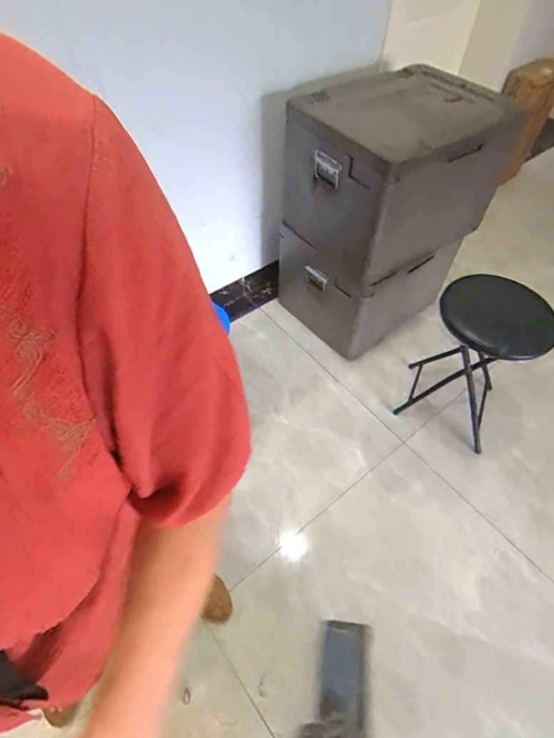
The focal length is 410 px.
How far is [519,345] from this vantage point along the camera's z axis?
39.46 inches

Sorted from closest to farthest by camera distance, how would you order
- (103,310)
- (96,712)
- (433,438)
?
(103,310), (96,712), (433,438)

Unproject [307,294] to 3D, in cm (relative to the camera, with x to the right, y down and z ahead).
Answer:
(11.1, -27.3, 149.9)

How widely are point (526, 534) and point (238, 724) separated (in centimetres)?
89.7

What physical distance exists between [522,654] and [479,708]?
16.6 centimetres

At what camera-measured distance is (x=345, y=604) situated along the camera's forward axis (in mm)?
1069

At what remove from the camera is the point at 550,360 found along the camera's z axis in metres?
1.53

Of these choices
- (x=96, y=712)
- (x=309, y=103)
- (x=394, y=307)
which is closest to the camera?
(x=96, y=712)

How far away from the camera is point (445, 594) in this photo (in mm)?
1072

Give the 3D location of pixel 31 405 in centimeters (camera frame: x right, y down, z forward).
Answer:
(-11.2, 1.7, 18.7)

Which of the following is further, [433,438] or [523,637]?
[433,438]

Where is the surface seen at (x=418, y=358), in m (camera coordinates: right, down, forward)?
(0.524, -0.038, 1.516)

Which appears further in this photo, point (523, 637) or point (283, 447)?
point (283, 447)

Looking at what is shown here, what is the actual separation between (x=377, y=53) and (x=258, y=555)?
5.435ft

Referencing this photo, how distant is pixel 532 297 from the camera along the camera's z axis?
1091mm

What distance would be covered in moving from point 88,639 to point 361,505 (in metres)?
0.94

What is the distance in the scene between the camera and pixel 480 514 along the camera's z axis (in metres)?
1.21

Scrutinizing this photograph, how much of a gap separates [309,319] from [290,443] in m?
0.50

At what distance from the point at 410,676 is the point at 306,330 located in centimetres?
110.8

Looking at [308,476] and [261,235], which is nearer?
[308,476]

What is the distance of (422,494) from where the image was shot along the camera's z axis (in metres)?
1.25

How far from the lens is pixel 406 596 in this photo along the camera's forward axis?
1072 millimetres

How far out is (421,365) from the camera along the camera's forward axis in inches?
58.47
